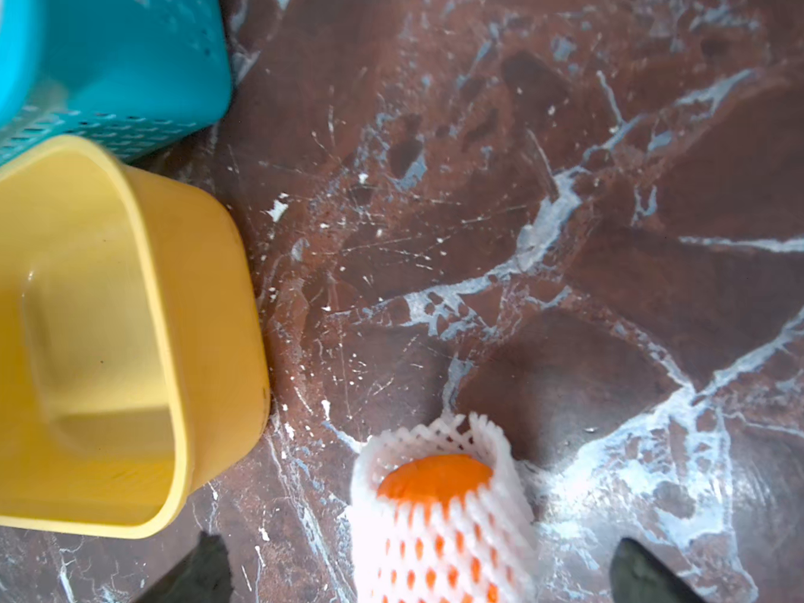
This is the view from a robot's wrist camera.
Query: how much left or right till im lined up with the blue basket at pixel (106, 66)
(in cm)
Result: 11.1 centimetres to the left
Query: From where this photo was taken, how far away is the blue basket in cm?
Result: 14.2 centimetres
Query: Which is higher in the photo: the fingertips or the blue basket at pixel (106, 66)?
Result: the blue basket at pixel (106, 66)
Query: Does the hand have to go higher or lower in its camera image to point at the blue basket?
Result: up
